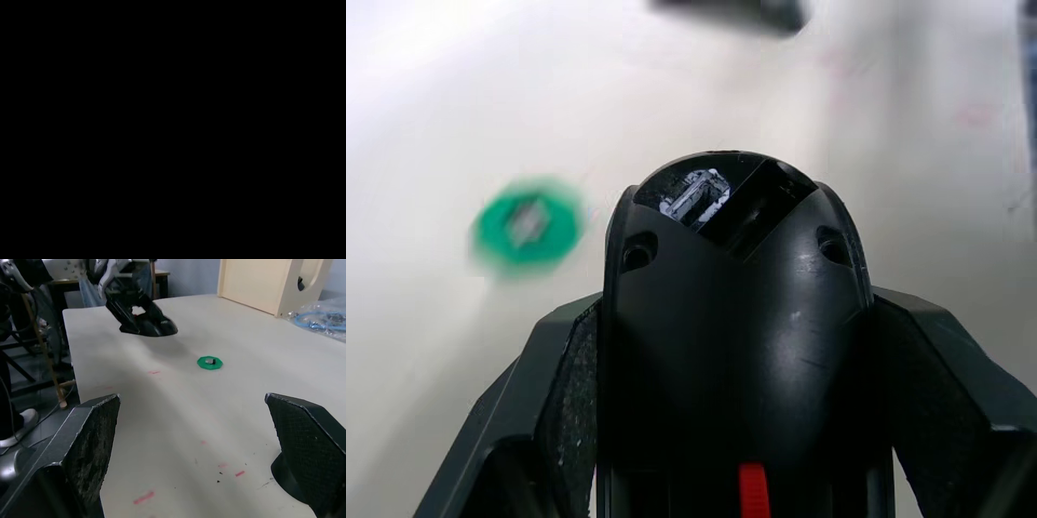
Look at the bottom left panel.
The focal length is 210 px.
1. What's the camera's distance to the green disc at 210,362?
38.4 centimetres
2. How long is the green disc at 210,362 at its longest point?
4.7 centimetres
